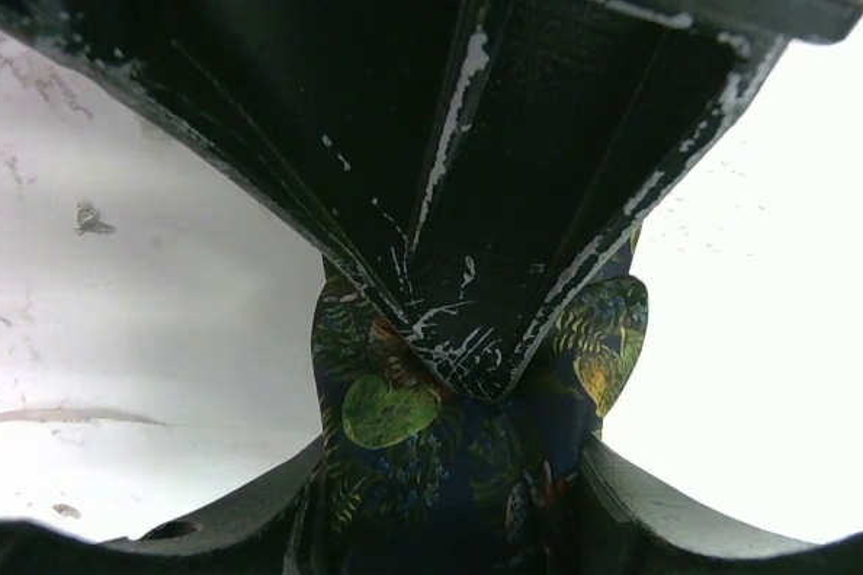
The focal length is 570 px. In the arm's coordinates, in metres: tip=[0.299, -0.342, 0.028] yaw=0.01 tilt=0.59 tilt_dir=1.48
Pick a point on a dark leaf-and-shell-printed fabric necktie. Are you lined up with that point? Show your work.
Dark leaf-and-shell-printed fabric necktie: at (448, 495)
Where the gripper would land: (458, 420)
Error right in the picture ≈ -0.004 m
Error up in the picture ≈ 0.005 m (measured parallel to the ground, though from here the point appears below the landing spot)
Picture right, in the arm's axes = (cos(yaw), sin(yaw)) = (cos(0.01), sin(0.01)) = (1.000, 0.010)
Picture up, in the arm's axes = (-sin(yaw), cos(yaw)) = (-0.010, 1.000)
Move = error right × picture right + error up × picture up = -0.004 × (1.000, 0.010) + 0.005 × (-0.010, 1.000) = (-0.004, 0.005) m
Target = tip + move = (0.299, -0.342) + (-0.004, 0.005) = (0.295, -0.337) m
Distance to move = √((-0.004)² + 0.005²) = 0.006 m
Lined up (within 0.02 m)? 0.006 < 0.02, so yes
